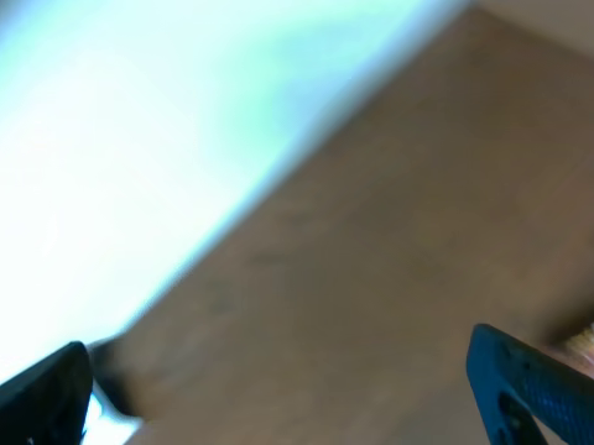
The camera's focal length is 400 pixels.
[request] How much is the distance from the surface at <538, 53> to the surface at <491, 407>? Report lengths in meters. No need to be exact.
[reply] 0.57 meters
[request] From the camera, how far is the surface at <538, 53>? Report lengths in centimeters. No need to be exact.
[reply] 53 centimeters
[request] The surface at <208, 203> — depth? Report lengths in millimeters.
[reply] 551 millimeters
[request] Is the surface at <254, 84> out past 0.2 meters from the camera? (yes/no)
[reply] yes
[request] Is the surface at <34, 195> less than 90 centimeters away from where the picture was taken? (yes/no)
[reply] yes
